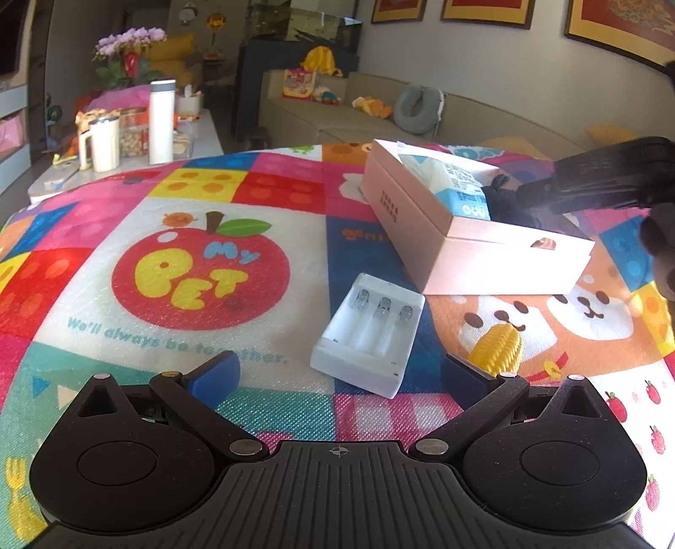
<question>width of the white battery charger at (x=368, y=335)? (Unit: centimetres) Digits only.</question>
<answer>4.7</answer>
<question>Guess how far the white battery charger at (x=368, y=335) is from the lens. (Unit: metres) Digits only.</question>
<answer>0.169</answer>
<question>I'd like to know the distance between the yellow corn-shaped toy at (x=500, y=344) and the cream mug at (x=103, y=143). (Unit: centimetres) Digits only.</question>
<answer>87.0</answer>
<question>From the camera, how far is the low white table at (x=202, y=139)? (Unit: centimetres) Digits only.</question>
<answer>92.1</answer>
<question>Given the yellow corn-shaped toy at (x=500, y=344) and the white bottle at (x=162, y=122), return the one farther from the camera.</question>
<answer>white bottle</answer>
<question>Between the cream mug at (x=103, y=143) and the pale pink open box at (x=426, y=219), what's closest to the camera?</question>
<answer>pale pink open box</answer>
